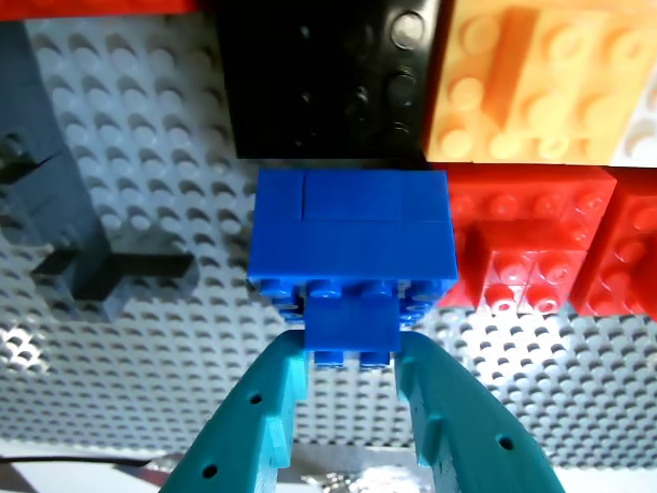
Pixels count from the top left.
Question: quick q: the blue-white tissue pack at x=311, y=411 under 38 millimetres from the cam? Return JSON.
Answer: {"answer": null}

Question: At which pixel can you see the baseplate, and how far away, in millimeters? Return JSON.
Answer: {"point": [125, 180], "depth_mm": 95}

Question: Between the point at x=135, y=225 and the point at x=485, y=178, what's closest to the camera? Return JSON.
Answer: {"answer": "point at x=485, y=178"}

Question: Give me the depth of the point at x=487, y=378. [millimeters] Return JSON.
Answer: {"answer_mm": 142}

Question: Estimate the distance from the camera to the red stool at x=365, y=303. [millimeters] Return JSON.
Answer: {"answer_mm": null}

